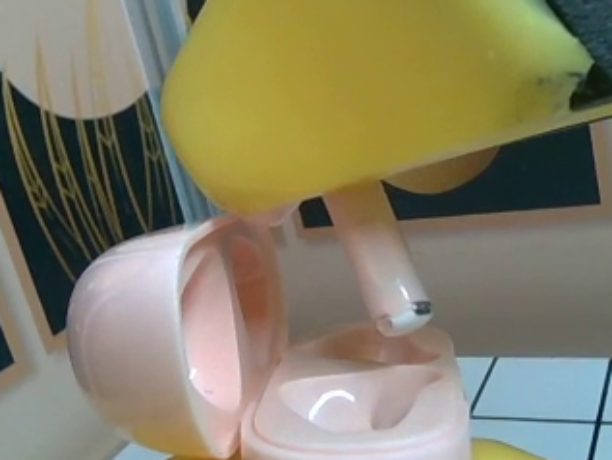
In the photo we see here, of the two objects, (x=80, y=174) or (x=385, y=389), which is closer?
(x=385, y=389)

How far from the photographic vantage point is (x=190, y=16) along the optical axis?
2.581 ft

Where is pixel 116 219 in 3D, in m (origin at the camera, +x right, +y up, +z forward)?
(-0.182, 0.011, 0.752)

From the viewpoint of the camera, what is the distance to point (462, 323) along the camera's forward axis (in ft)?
2.518

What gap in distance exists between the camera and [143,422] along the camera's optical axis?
0.267ft

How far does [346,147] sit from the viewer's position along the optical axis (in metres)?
0.067

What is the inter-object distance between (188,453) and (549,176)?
0.642 m

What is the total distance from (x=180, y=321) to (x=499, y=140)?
0.038 m

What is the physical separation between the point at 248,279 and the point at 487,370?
0.603 m

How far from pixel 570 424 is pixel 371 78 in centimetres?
55.4

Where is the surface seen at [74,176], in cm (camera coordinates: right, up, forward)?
(-21.0, 4.9, 71.1)

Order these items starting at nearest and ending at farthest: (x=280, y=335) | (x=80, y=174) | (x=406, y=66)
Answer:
(x=406, y=66), (x=280, y=335), (x=80, y=174)

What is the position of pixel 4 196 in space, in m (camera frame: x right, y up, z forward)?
(-0.247, 0.028, 0.644)

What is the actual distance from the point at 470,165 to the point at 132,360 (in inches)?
25.81

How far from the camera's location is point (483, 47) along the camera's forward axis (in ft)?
0.193

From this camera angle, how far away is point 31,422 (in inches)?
25.67

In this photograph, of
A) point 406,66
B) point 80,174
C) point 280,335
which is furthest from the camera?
point 80,174

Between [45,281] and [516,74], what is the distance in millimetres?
665

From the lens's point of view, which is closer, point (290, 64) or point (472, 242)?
point (290, 64)

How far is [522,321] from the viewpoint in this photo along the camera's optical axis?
73.5 centimetres

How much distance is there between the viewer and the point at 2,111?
25.49 inches

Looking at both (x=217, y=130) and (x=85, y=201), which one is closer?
(x=217, y=130)

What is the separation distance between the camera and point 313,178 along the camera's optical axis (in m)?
0.070
